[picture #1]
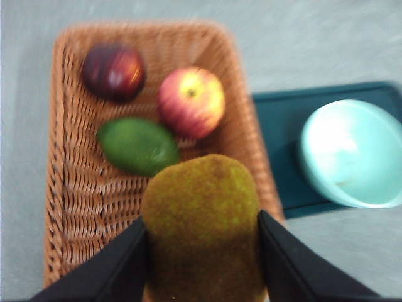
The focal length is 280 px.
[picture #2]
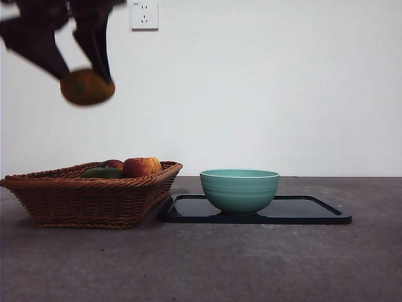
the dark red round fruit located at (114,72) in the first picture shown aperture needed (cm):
6.4
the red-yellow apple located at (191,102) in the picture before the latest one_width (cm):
6.6
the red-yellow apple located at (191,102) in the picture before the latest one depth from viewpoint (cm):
27.3
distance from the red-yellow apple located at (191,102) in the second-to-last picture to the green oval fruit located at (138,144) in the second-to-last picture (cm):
6.4
